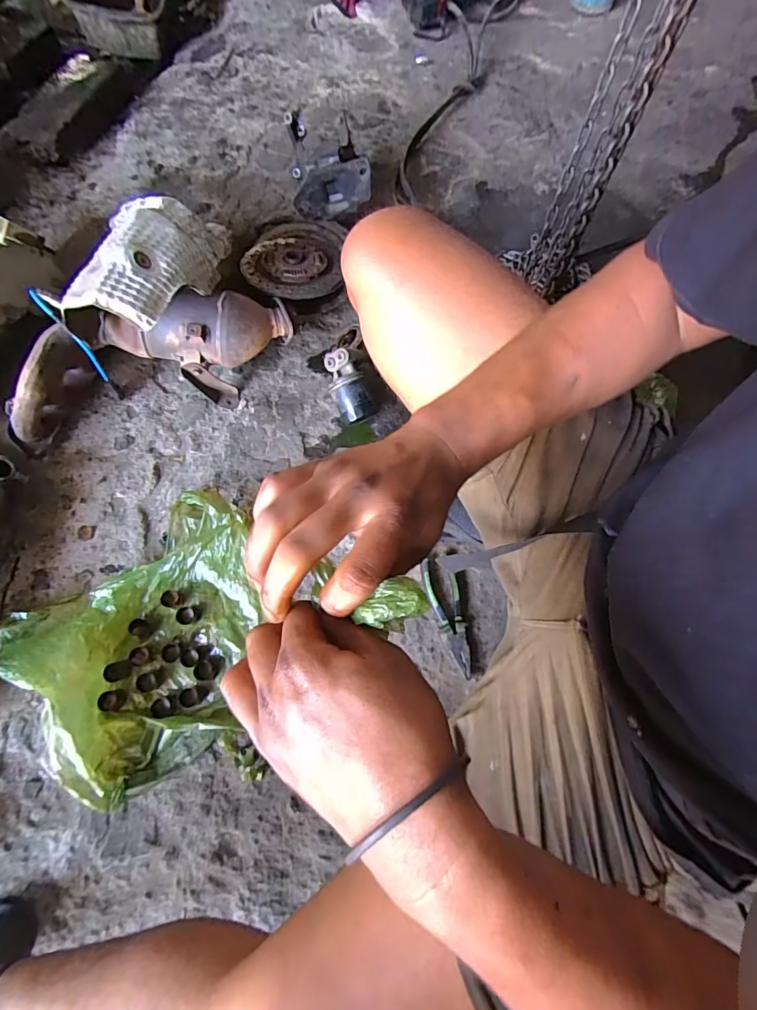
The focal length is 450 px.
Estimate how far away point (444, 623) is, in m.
0.690
